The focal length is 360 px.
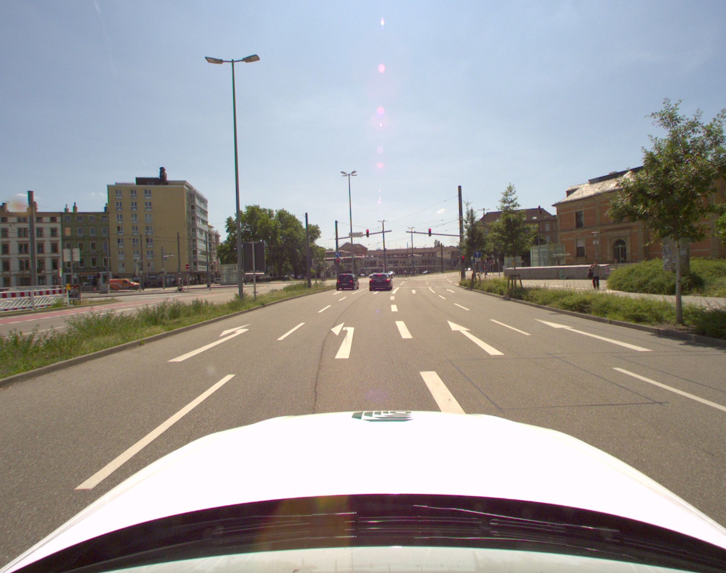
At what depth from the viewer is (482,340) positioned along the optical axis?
803cm

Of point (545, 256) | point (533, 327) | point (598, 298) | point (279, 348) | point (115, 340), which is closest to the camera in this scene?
point (279, 348)

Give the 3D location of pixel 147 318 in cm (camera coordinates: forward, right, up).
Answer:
(1174, -672, -98)

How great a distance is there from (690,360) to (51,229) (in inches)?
4109

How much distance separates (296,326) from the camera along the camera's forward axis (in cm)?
1093

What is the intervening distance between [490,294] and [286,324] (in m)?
14.9

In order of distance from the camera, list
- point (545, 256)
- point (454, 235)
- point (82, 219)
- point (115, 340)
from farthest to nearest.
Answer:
point (82, 219)
point (545, 256)
point (454, 235)
point (115, 340)

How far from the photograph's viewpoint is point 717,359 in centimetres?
593

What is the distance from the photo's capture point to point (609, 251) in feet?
157

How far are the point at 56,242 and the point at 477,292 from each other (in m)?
92.5

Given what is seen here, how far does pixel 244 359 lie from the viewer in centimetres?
682

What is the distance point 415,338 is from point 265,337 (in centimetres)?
369

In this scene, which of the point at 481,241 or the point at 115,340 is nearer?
the point at 115,340

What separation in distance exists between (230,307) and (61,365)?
8.54 metres

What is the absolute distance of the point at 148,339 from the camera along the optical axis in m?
8.80

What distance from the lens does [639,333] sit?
861 cm

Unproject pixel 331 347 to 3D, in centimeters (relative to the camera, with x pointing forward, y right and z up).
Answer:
(771, -65, -126)

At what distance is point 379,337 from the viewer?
8995 mm

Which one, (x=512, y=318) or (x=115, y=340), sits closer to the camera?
(x=115, y=340)

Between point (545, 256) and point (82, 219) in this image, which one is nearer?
point (545, 256)

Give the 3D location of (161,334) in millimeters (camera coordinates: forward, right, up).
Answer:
(9361, -5017, -1172)

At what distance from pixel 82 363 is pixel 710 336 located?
40.4 ft

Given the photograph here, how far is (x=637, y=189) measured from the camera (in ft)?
29.0
